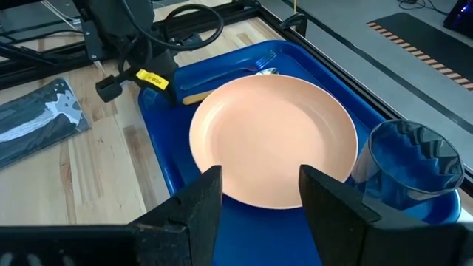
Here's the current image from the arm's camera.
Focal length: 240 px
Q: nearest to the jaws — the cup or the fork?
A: cup
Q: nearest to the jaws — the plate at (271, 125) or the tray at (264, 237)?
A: tray
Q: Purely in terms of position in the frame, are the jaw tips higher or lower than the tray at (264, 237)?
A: higher
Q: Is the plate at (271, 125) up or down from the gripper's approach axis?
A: down
